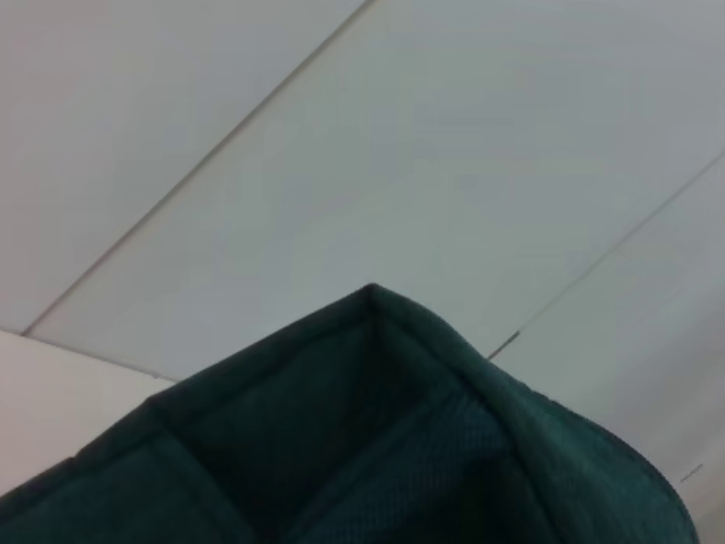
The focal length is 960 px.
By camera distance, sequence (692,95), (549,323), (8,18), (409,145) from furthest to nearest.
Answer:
(549,323)
(692,95)
(409,145)
(8,18)

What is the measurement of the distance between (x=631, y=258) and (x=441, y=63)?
1.099ft

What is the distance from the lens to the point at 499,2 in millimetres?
464

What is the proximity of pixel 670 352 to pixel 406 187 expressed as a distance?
0.52m

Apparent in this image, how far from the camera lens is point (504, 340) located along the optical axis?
2.426 ft

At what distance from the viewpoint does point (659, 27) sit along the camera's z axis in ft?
1.78

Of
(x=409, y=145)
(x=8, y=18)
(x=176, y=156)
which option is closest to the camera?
(x=8, y=18)

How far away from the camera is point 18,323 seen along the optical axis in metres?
0.47

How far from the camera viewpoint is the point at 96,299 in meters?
0.48

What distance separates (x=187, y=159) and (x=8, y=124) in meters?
0.08

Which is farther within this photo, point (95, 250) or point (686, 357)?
point (686, 357)

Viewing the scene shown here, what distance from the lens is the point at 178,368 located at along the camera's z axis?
56.3 centimetres

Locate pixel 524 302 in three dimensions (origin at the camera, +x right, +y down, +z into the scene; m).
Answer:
(0.121, 0.023, 0.710)

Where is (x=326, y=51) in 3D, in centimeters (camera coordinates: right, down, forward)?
(-1.6, -10.0, 43.4)

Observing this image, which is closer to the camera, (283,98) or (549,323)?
(283,98)

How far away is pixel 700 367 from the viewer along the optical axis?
103.2 cm

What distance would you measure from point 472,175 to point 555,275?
6.88 inches

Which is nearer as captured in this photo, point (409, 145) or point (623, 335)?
point (409, 145)

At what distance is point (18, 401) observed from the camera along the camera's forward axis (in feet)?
1.45

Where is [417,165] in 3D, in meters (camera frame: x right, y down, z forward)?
(0.030, -0.059, 0.526)

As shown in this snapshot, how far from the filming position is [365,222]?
54.1 centimetres

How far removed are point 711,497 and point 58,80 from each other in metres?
1.45

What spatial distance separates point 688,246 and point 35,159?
1.825ft
